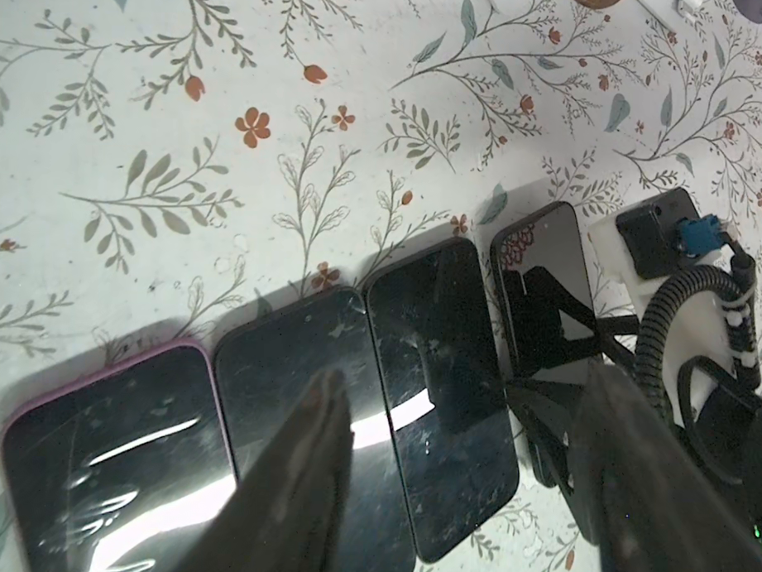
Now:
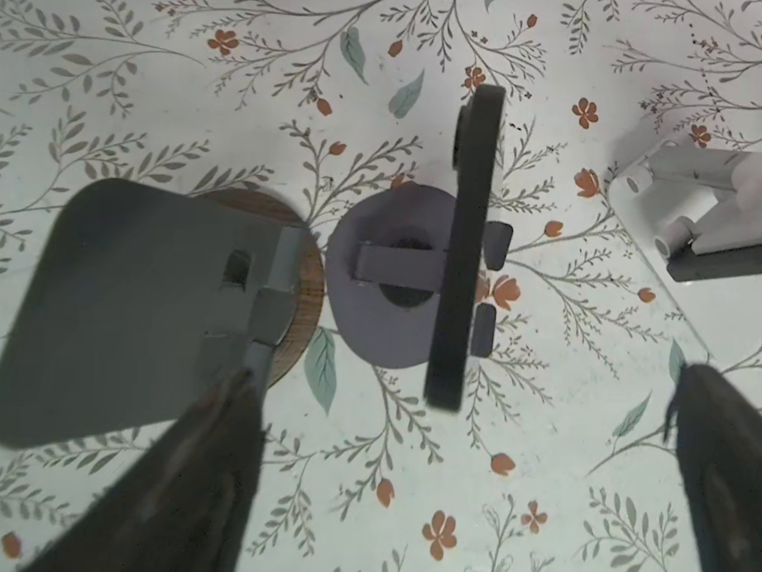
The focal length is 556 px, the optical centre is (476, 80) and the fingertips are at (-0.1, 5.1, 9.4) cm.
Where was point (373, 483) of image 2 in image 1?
[181, 78]
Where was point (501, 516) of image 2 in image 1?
[313, 115]
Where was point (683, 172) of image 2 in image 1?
out of view
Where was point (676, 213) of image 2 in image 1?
out of view
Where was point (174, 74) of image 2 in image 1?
out of view
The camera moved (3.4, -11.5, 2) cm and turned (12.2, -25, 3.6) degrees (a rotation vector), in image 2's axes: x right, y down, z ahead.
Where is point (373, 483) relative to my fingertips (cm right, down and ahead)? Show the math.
Same point in image 1: (181, 78)
Lens distortion: small, but non-square pixels can throw off triangulation
Depth by eye ≈ 26.1 cm
Right of the camera ≈ -4.7 cm
Down from the camera ≈ 17.7 cm
From the fingertips = (right, down, depth) - fingertips = (-4.7, 17.7, 26.1) - (-0.1, 5.1, 9.4) = (-4.6, 12.6, 16.7) cm
Would the fingertips close on that exact spot? no
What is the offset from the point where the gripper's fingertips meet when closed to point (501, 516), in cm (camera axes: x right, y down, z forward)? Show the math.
Same point in image 1: (313, 115)
Lens distortion: small, but non-square pixels can throw off triangulation
Depth by eye ≈ 26.6 cm
Right of the camera ≈ 1.3 cm
Down from the camera ≈ 19.6 cm
From the fingertips = (right, down, depth) - fingertips = (1.3, 19.6, 26.6) - (-0.1, 5.1, 9.4) = (1.4, 14.5, 17.2) cm
Would the fingertips close on that exact spot? no
